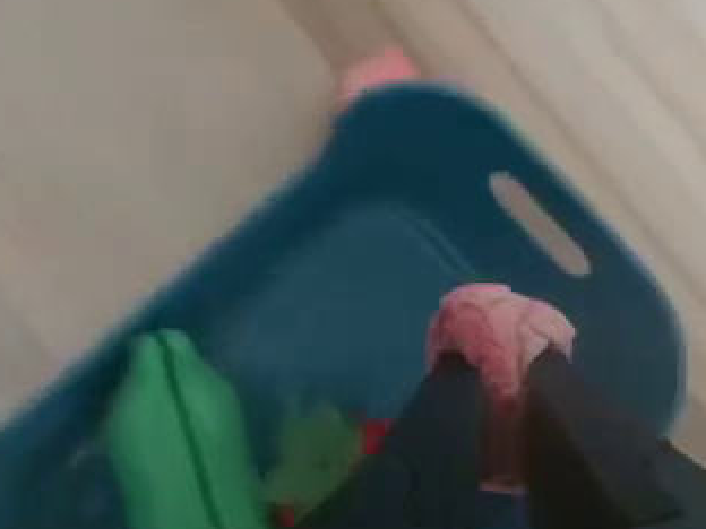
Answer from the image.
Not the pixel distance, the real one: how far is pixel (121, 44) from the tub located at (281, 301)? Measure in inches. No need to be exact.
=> 3 inches.
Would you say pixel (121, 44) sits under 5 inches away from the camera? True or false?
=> False.
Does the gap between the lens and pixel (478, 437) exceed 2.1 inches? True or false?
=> True.
